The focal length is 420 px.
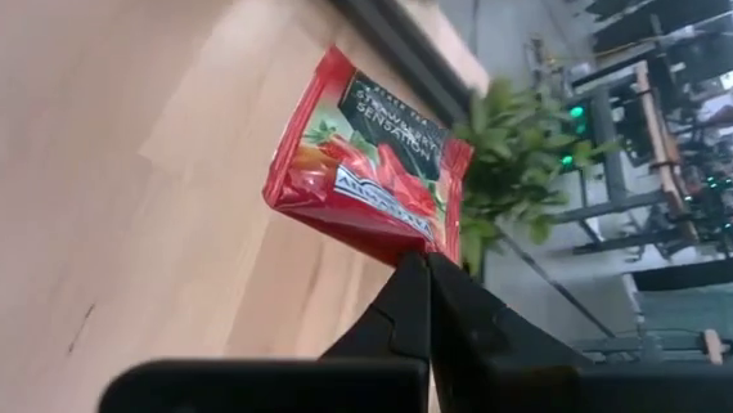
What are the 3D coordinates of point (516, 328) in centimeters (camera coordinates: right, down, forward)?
(2.5, 2.0, 6.8)

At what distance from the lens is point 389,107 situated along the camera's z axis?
0.141 meters

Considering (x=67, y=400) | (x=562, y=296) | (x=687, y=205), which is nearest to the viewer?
(x=67, y=400)

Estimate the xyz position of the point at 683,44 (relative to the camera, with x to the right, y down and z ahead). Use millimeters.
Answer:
(2446, -1250, 3123)

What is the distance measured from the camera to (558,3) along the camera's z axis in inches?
159.47

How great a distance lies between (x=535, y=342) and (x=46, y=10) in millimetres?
276

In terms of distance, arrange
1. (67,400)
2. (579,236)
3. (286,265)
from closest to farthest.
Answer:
(67,400) → (286,265) → (579,236)

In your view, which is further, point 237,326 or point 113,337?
point 237,326

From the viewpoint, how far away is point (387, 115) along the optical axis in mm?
139

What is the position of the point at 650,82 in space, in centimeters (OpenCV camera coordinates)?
(215.4, -93.7, 308.8)

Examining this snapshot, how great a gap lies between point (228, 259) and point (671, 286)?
466.6 cm

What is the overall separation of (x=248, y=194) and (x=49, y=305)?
0.125 m

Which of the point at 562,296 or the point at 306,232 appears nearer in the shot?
the point at 306,232

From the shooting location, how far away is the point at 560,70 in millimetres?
3849

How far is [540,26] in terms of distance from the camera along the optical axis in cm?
390.4

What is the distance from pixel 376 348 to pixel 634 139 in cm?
354.5

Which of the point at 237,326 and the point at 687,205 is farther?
the point at 687,205

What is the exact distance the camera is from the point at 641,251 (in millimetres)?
3940

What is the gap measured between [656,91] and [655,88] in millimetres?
47

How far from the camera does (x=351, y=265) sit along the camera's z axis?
0.343 metres

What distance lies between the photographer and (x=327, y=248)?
0.327 metres

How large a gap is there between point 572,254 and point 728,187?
1.102 meters

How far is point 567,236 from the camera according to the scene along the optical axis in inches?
124.04
